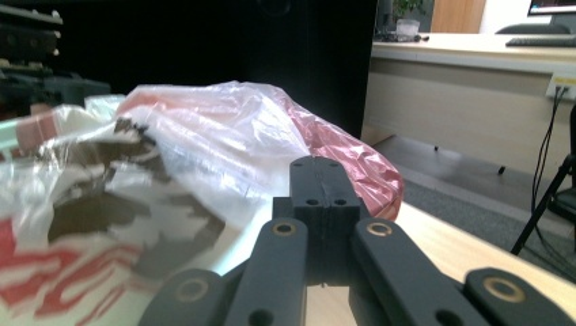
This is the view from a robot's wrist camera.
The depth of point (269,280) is 0.05 m.
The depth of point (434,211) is 1.47 m.
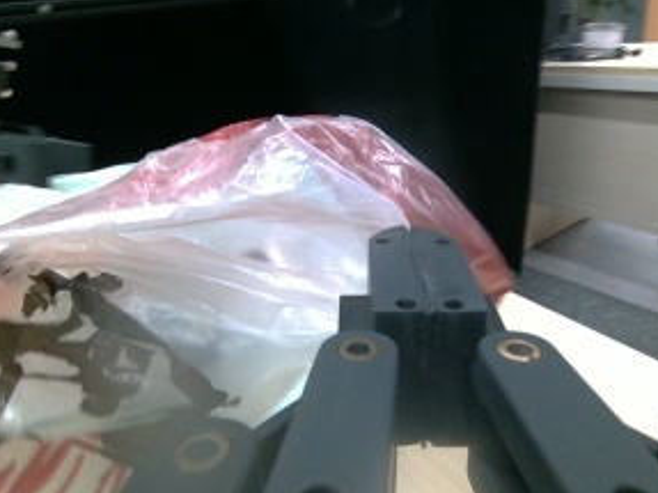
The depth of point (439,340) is 0.08 m.
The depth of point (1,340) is 0.12 m.
